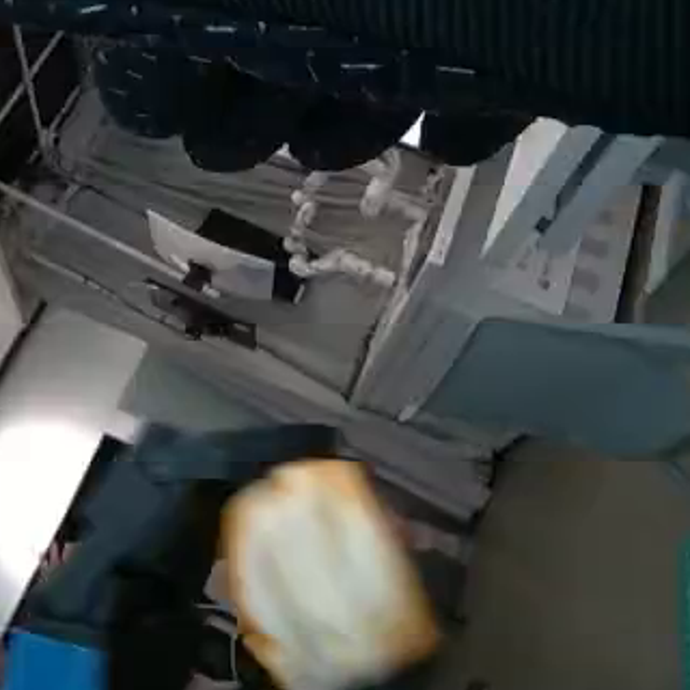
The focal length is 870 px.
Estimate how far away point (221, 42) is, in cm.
8.4
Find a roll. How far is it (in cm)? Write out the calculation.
Location: (324, 578)
Opposite edges: (234, 614), (406, 545)
Size in the image = sqrt((406 - 234)^2 + (614 - 545)^2) = 185 px
Physical size: about 4.1 cm
Distance = focal length * physical size / size in the image = 870 * 4.1 / 185 = 19.3 cm
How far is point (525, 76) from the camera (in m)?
0.07
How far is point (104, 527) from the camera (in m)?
0.22
